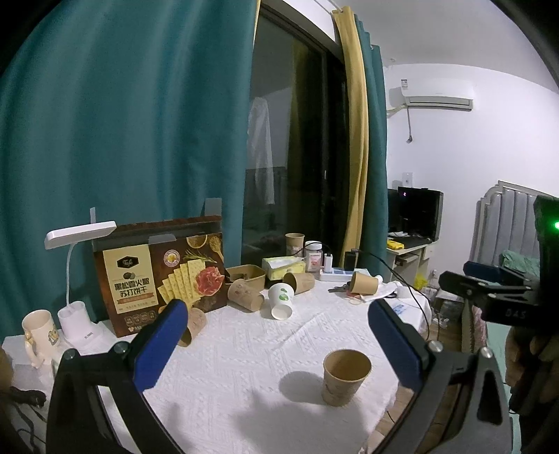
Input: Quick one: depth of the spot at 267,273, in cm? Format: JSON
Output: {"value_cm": 69.5}
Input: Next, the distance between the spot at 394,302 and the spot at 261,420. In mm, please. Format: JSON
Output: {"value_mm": 524}
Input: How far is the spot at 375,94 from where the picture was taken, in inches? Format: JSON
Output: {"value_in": 41.2}
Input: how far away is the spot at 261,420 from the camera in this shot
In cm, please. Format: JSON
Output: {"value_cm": 24.0}
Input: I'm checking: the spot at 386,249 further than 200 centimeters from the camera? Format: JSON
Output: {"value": false}
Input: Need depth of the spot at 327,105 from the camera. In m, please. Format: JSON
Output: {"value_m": 1.173}
